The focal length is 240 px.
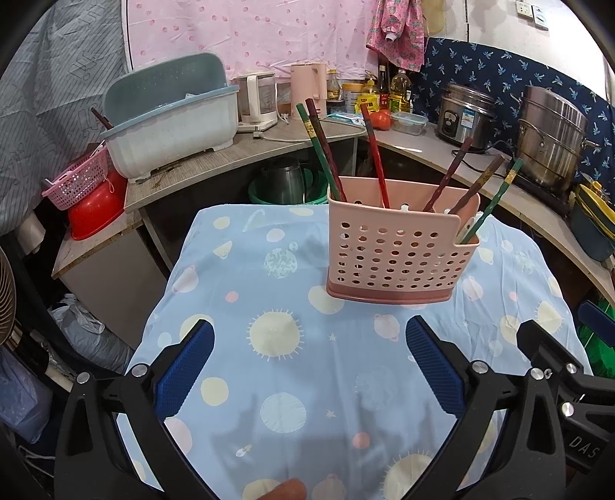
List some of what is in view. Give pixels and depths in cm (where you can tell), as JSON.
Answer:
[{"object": "red basin", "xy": [98, 210]}, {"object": "blue spotted tablecloth", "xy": [277, 384], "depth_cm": 22.9}, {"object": "dish rack", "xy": [168, 115], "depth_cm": 44.5}, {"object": "pink perforated utensil holder", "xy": [399, 253], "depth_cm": 24.5}]

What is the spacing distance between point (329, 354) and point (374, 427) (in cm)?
10.2

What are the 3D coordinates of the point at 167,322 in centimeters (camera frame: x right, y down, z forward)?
(-20.1, 10.4, 28.2)

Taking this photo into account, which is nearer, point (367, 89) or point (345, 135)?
point (345, 135)

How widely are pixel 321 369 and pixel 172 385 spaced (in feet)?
0.692

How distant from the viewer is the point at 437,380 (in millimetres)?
71

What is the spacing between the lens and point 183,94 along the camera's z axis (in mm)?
585

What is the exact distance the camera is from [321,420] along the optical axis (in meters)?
0.198

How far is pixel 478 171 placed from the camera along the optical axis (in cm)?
58.6

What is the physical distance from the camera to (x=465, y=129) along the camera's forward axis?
685 millimetres

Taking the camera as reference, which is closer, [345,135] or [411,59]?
[345,135]

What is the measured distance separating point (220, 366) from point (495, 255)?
0.465 m

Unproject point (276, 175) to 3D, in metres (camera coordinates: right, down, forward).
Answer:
(-0.115, -0.268, 0.817)

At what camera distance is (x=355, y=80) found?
1015 millimetres

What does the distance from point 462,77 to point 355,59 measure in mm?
567

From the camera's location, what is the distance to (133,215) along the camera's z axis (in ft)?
1.747

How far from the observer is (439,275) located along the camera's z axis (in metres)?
0.264
